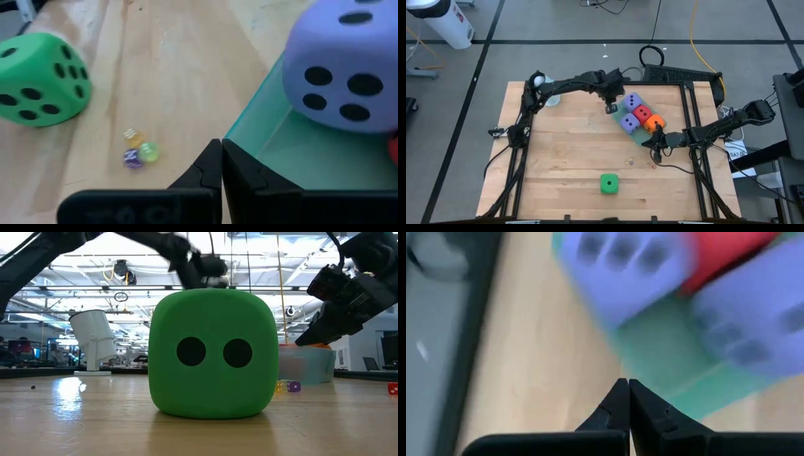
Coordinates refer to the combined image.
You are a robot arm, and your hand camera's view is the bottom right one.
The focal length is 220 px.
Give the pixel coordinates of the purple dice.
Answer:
[619, 266]

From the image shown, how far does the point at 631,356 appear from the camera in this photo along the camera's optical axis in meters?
0.227

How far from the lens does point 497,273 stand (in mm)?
251

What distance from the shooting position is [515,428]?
9.10 inches

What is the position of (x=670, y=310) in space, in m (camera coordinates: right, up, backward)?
(0.067, 0.034, -0.221)

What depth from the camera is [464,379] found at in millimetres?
235

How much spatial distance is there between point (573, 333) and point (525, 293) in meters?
0.074

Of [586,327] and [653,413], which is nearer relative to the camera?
[653,413]

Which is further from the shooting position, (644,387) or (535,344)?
(535,344)

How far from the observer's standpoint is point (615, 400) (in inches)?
3.14

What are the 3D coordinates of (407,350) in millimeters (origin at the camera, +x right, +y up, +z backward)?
(-235, -8, -256)

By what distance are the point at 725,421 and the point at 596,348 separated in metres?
0.150

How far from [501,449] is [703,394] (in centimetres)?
21.8

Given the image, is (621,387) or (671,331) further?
(671,331)

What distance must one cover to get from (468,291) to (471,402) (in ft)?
0.400

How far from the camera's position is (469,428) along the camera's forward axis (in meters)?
0.236

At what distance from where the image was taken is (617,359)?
228mm

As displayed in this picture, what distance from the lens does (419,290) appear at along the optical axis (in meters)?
0.261
